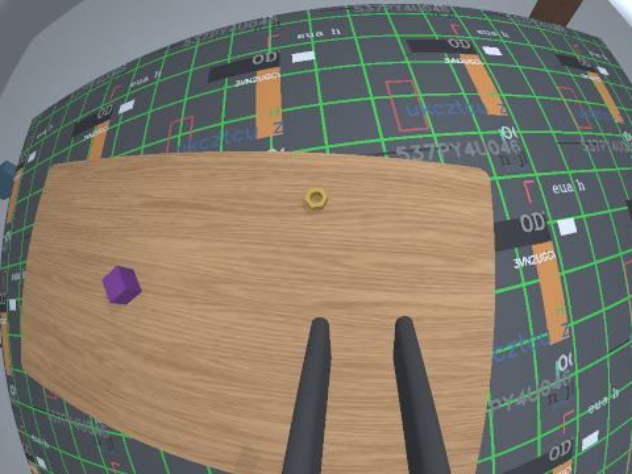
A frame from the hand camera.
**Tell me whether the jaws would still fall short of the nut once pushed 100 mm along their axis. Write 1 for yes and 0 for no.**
1

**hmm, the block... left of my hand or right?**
left

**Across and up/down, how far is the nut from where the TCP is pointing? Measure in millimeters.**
41 mm left and 17 mm up

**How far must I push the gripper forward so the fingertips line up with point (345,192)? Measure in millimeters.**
200 mm

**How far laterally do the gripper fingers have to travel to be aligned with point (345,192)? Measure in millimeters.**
12 mm left

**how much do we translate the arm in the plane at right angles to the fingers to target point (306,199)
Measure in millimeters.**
50 mm left and 12 mm up

